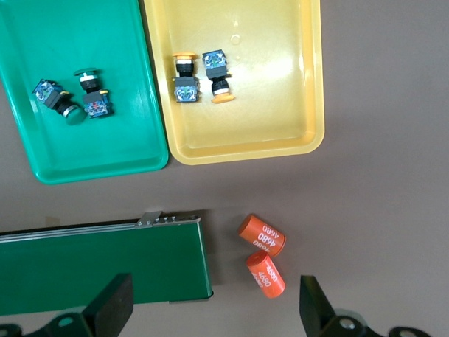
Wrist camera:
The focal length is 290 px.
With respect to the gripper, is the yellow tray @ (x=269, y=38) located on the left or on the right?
Right.
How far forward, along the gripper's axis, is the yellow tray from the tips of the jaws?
333 mm.
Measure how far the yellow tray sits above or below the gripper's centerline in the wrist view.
Up by 252 mm.
